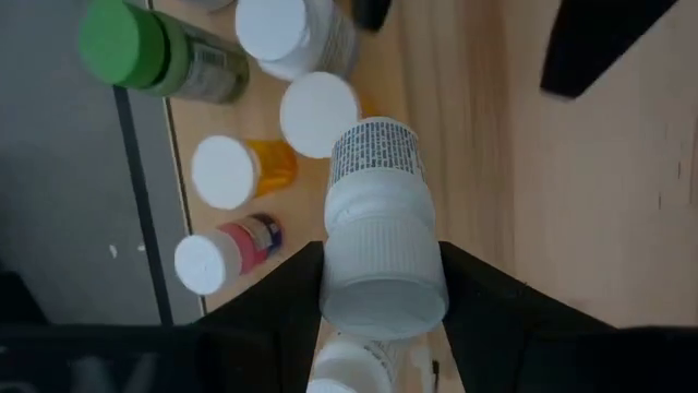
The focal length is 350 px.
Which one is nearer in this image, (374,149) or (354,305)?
(354,305)

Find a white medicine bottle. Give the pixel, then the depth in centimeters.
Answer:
[375,174], 10.4 centimeters

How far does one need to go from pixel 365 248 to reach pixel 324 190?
0.600 ft

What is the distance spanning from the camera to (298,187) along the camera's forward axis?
0.891 feet

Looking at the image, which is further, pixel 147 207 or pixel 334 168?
pixel 147 207

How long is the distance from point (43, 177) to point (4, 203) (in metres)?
0.321

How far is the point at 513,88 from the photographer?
25.7 cm

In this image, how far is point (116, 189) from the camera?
4.977ft

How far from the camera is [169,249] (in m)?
1.482

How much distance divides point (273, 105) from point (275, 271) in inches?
8.18

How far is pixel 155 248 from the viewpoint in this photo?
59.33 inches

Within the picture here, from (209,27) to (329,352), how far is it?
25.1 cm

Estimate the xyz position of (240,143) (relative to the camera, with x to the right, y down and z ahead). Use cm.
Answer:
(-6.5, -3.3, 20.6)

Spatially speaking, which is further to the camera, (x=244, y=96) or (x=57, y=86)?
(x=57, y=86)

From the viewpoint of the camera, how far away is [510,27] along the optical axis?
0.823 feet

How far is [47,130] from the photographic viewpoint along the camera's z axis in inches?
62.34

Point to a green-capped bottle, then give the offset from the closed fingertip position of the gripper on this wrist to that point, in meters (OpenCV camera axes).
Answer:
(132, 44), offset (-0.125, -0.101, 0.074)

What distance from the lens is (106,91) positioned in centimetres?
145.4

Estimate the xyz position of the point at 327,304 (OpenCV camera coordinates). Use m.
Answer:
(-0.006, 0.025, 0.086)
